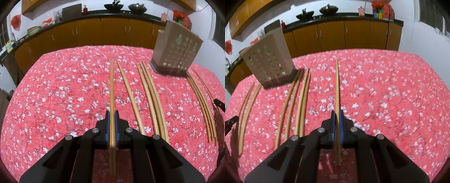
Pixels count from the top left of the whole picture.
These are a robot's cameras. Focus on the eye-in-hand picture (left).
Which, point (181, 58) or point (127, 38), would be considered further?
point (127, 38)

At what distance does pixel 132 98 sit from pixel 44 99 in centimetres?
18.2

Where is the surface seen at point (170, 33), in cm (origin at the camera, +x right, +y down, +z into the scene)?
(11.9, -11.7, 11.6)

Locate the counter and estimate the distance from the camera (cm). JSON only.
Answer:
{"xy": [56, 98], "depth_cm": 14.7}

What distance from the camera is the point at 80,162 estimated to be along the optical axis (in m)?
0.040

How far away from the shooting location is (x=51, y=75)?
0.635 feet

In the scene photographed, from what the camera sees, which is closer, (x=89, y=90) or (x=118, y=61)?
(x=89, y=90)

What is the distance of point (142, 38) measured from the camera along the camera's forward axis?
1.098 metres

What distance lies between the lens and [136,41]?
1151 mm

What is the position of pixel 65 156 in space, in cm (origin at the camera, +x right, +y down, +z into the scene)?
(-3.4, 4.7, 4.2)

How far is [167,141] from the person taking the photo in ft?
0.317

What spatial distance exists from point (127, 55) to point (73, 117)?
0.227 meters

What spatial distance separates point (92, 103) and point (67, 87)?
2.79 inches

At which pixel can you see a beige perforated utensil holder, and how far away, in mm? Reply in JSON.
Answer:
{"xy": [176, 52], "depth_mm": 149}

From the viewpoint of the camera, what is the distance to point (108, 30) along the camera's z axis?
100.4 cm

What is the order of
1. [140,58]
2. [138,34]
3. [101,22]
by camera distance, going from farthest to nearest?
[138,34] → [101,22] → [140,58]

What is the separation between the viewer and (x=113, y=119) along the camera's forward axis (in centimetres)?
11.4

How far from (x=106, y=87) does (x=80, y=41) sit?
50.47 inches

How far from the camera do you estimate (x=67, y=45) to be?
110.4cm
